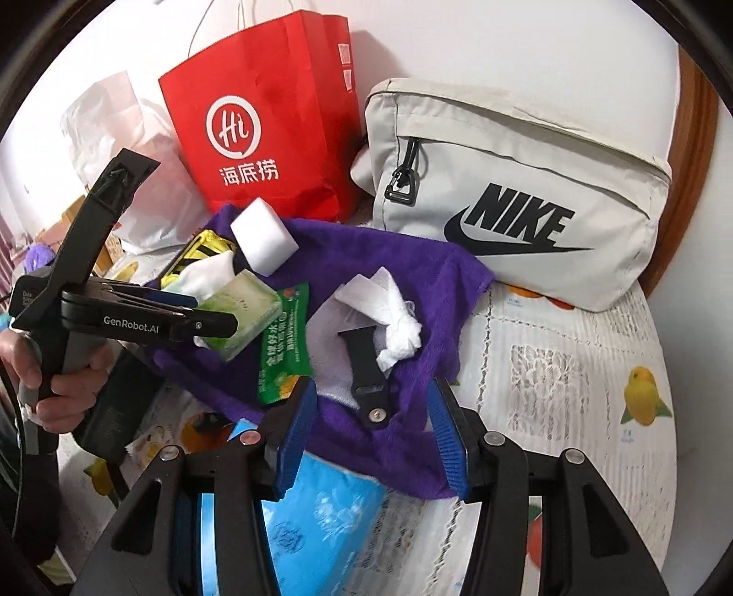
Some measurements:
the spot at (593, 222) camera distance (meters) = 0.182
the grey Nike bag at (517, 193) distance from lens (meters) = 0.199
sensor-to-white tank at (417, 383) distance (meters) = white tank not found
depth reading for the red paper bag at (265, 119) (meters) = 0.238
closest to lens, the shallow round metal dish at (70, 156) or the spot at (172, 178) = not in frame
